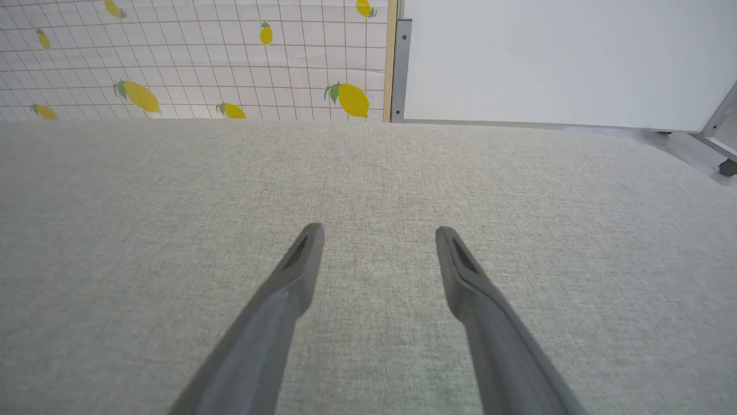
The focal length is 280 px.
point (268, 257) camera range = 14.0 cm
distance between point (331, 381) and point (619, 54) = 115.0 cm
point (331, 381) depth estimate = 9.9 cm
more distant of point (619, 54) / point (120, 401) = point (619, 54)
